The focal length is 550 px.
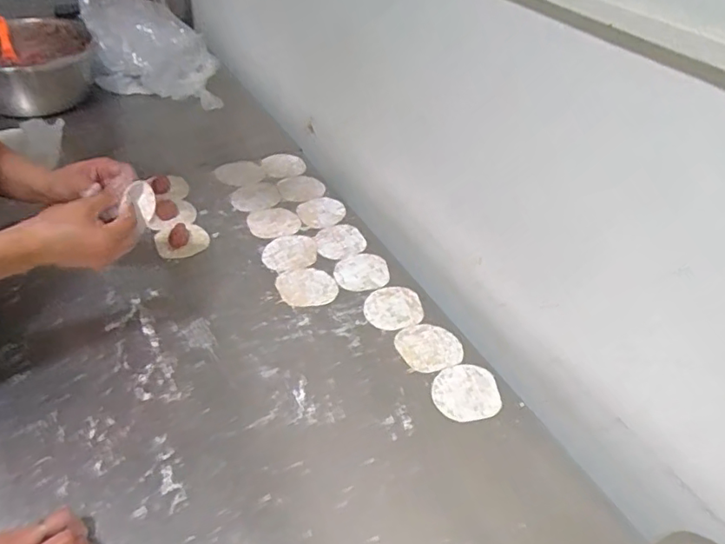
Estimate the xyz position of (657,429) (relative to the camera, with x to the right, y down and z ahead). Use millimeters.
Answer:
(318, 170, 589)

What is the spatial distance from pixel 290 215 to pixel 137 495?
0.49 meters

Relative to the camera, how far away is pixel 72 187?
0.67 meters

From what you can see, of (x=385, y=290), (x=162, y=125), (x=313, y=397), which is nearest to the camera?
(x=313, y=397)

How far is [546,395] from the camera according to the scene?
0.68 m

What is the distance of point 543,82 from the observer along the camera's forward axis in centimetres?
69.1

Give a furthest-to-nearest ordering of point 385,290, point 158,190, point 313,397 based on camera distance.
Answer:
1. point 158,190
2. point 385,290
3. point 313,397

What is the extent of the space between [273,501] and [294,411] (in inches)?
4.28

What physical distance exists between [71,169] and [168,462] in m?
0.37

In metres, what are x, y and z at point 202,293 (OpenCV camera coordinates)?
(-0.229, 0.031, 0.780)

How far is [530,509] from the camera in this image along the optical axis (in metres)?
0.56

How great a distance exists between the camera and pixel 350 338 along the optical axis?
2.406ft

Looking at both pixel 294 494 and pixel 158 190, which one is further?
pixel 158 190

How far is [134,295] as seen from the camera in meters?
0.77

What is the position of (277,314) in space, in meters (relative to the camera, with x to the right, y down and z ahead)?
(-0.118, 0.058, 0.754)

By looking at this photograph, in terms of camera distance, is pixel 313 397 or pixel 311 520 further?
pixel 313 397

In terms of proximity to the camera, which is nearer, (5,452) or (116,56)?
(5,452)

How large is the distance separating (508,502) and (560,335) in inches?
8.58

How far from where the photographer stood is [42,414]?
2.049 ft

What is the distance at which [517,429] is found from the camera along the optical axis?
634mm

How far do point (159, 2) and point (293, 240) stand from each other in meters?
0.58

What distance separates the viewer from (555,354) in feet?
2.25

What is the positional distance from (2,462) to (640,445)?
2.250 ft
